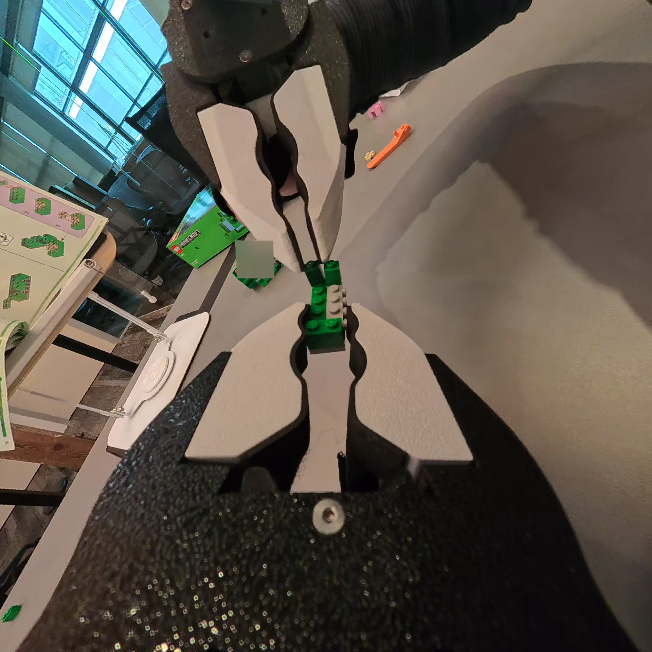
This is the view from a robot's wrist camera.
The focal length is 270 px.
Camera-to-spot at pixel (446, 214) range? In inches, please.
10
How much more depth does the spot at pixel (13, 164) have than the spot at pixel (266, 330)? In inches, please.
154
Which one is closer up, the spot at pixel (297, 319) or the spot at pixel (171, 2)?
spot at pixel (297, 319)
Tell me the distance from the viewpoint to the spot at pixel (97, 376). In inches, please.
123
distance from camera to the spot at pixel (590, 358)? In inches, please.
6
